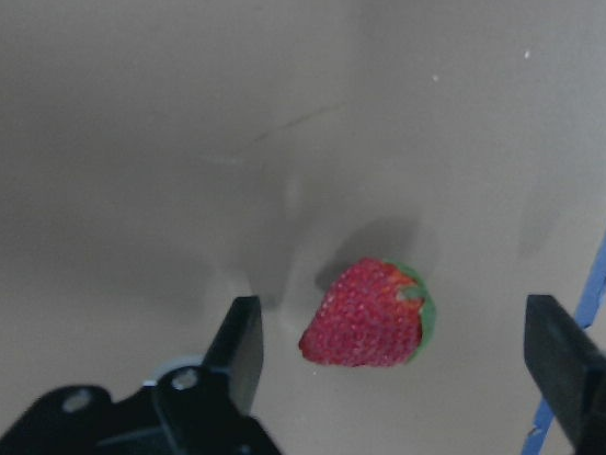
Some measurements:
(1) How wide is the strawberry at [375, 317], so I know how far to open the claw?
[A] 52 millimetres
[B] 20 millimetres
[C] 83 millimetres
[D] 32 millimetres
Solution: D
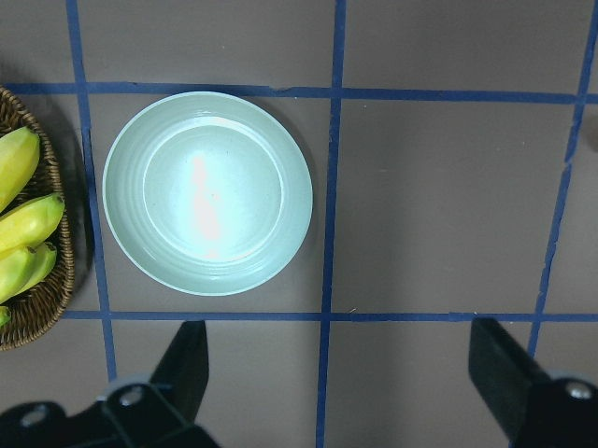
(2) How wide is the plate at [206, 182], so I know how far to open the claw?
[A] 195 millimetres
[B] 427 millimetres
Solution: A
